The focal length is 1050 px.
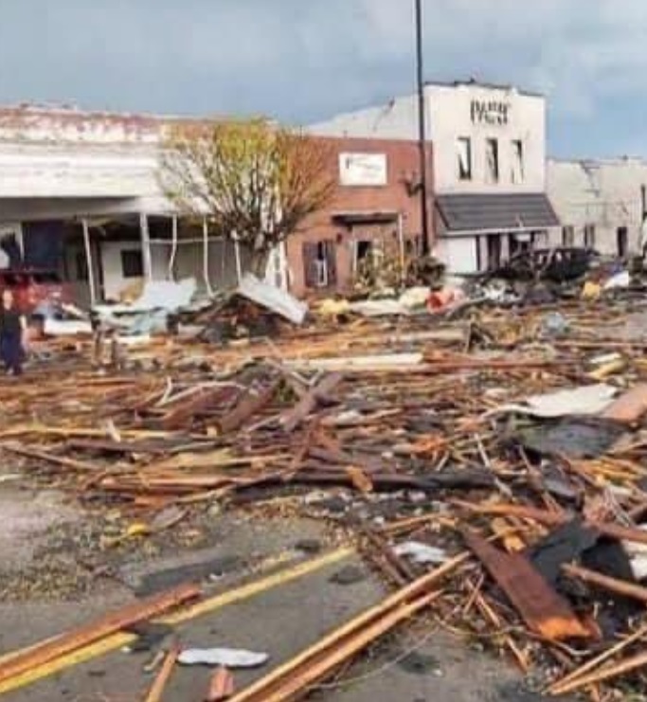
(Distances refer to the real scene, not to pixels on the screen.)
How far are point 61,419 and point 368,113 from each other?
35.3 meters

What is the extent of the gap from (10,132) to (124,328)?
715cm

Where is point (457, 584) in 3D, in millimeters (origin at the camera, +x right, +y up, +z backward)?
(795, -1388, -6266)

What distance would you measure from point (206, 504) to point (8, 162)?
21972 millimetres

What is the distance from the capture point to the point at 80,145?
97.9 feet

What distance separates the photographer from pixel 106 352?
2052 cm

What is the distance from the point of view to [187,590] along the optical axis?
6395 mm

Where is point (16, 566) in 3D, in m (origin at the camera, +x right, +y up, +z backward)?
(-2.12, -1.49, -7.28)

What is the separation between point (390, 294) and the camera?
1235 inches

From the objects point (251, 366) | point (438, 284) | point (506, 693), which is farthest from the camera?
point (438, 284)

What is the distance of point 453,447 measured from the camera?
32.6ft

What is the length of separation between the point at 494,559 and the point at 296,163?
87.0ft

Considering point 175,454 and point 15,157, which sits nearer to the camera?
point 175,454

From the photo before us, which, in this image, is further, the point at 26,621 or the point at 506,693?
the point at 26,621

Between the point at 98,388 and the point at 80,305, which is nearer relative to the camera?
the point at 98,388

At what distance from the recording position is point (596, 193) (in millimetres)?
53219

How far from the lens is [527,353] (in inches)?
686

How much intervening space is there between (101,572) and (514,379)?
857 centimetres

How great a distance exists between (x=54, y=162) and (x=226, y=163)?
193 inches

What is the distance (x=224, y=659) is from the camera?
5375mm

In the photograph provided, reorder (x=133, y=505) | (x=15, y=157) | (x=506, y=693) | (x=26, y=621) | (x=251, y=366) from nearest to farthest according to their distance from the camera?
(x=506, y=693)
(x=26, y=621)
(x=133, y=505)
(x=251, y=366)
(x=15, y=157)

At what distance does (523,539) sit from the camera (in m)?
6.91

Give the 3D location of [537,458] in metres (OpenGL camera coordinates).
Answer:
(1.87, -0.94, -9.21)
